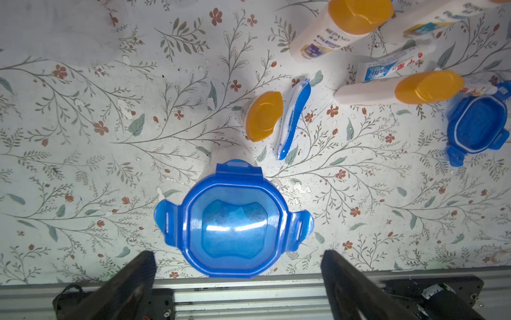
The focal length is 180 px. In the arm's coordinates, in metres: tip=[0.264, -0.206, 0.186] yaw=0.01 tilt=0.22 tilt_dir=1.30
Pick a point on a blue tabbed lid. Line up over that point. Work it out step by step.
Blue tabbed lid: pixel (234, 218)
Where the gripper would land: (240, 223)
Error right in the image ≈ -0.004 m
Error up in the image ≈ 0.003 m
Image right, in the arm's axes = (cos(yaw), sin(yaw)) = (cos(0.01), sin(0.01)) = (1.000, 0.010)
Image up, in the arm's axes = (-sin(yaw), cos(yaw)) = (-0.010, 1.000)
Move = error right × image right + error up × image up = -0.004 × (1.000, 0.010) + 0.003 × (-0.010, 1.000) = (-0.004, 0.003) m
New position = tip + move = (0.264, -0.206) + (-0.004, 0.003) = (0.260, -0.203) m
Length of the move = √((-0.004)² + 0.003²) = 0.005 m
Lined up to begin with (within 0.02 m)? 0.005 < 0.02, so yes
